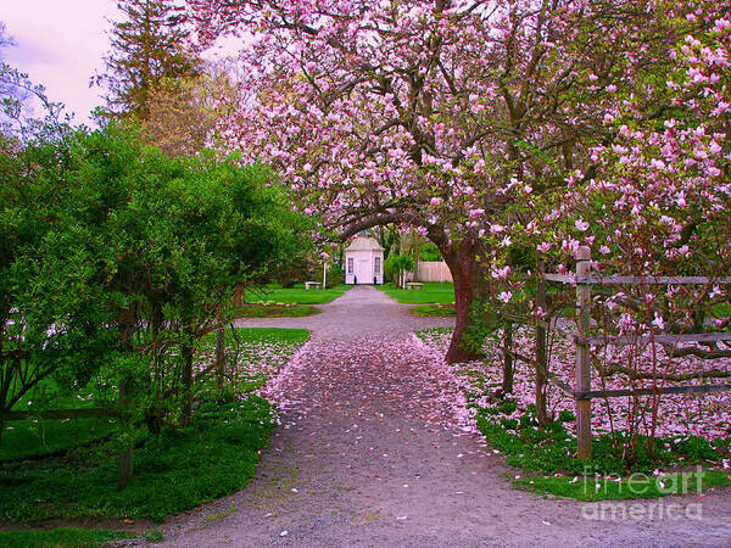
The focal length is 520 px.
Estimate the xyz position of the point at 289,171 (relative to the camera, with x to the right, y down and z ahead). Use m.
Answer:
(-1.10, -1.48, 7.46)

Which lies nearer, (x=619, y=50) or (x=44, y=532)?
(x=44, y=532)

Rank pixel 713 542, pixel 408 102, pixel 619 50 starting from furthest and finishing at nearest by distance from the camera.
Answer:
pixel 408 102, pixel 619 50, pixel 713 542

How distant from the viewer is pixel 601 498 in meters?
4.11

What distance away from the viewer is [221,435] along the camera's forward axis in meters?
5.84

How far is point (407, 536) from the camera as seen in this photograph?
3594 millimetres

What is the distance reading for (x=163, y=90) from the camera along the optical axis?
22500 millimetres

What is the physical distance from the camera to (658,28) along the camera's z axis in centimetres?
751

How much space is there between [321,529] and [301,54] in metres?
7.30

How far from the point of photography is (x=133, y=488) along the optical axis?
14.4 ft

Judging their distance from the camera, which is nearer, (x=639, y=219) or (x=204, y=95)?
(x=639, y=219)

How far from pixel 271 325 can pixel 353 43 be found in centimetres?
1092

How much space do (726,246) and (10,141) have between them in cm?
646

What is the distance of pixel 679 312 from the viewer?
4.83 meters

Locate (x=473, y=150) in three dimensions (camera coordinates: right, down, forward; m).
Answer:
(1.39, -1.59, 6.68)

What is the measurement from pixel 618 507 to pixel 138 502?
3770 mm

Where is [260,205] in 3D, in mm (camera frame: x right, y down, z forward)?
(-1058, -691, 5203)

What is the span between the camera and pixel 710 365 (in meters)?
8.99

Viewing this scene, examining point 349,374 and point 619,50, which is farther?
point 349,374

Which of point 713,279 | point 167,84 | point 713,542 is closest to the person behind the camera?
point 713,542

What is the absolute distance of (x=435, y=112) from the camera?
31.9ft

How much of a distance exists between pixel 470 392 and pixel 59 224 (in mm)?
6128

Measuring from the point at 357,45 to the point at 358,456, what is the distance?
682 centimetres
